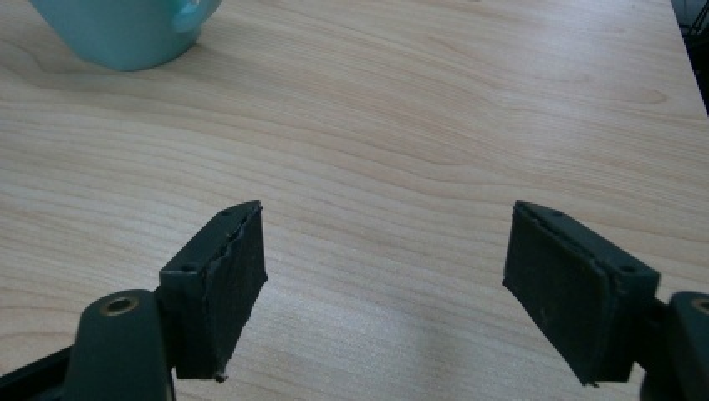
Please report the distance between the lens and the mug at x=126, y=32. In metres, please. About 0.174 metres.
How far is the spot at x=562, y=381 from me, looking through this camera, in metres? About 0.120 metres.
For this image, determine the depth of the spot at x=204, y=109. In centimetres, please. About 18.1 centimetres.
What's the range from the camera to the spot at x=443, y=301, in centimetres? About 13.4 centimetres.
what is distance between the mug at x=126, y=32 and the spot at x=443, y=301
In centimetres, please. About 19.0 centimetres.
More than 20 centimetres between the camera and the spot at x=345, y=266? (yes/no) No.
